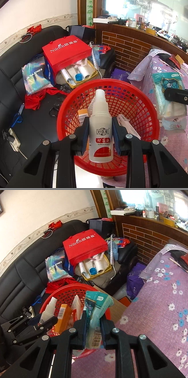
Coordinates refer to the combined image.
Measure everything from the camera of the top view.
the white spray bottle at (100, 130) distance from viewpoint (cm):
9.3
farther of the pack at (161, 99) and pixel (60, 117):
pixel (60, 117)
distance from camera to the red Nilrich bag at (66, 49) (cm):
62.9
pixel (78, 153) distance to camera (cm):
6.5
extra camera distance pixel (154, 33) compared to pixel (122, 124) (cm):
34.3
